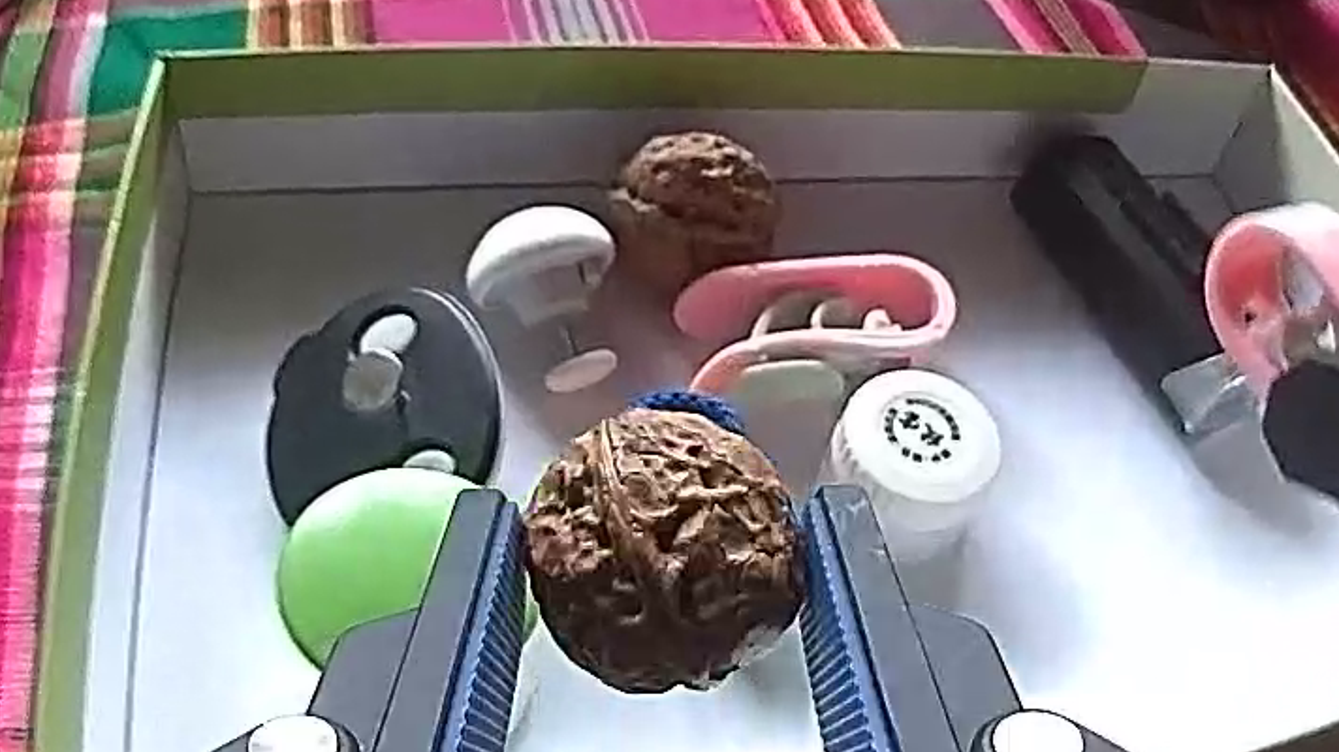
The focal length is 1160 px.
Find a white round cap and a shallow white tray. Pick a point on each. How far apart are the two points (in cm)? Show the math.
White round cap: at (914, 438), depth ~ 17.8 cm
Shallow white tray: at (1165, 591), depth ~ 18.3 cm
Offset in the image plane ~ 5.7 cm
Depth offset = 18.3 - 17.8 = 0.5 cm
Distance = sqrt(offset in the image plane**2 + depth offset**2) = sqrt(5.7**2 + 0.5**2) = 5.7 cm
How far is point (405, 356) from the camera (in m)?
0.17
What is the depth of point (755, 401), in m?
0.19
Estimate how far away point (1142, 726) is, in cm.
16.4
